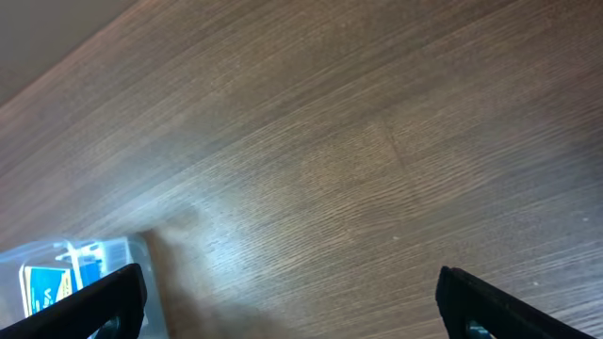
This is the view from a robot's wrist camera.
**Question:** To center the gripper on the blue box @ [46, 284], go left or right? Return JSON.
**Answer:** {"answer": "left"}

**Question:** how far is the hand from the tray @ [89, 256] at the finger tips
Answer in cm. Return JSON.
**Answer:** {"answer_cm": 31.7}

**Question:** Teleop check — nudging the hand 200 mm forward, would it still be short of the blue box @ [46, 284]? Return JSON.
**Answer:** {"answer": false}

